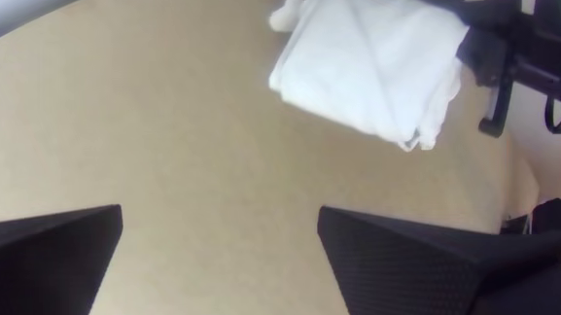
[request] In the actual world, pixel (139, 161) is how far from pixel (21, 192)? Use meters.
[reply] Approximately 0.12 meters.
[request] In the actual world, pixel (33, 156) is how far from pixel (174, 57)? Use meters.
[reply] Approximately 0.18 meters.
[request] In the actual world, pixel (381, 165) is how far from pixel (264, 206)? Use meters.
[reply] Approximately 0.17 meters.
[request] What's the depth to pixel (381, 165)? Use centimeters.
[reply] Approximately 41 centimeters.
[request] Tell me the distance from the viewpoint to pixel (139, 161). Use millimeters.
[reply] Approximately 290 millimeters.
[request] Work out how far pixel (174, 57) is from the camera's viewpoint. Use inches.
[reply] Approximately 13 inches.
